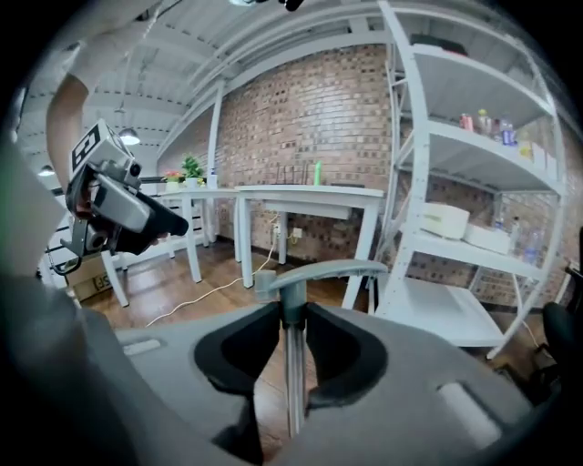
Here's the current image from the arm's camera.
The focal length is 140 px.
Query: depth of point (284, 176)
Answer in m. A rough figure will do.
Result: 1.29
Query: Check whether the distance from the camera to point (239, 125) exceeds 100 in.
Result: No.
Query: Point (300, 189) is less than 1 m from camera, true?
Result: Yes.
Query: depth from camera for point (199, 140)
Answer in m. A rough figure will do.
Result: 1.99
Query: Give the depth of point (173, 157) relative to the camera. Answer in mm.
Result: 2794
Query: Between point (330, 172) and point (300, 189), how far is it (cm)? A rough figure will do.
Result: 64
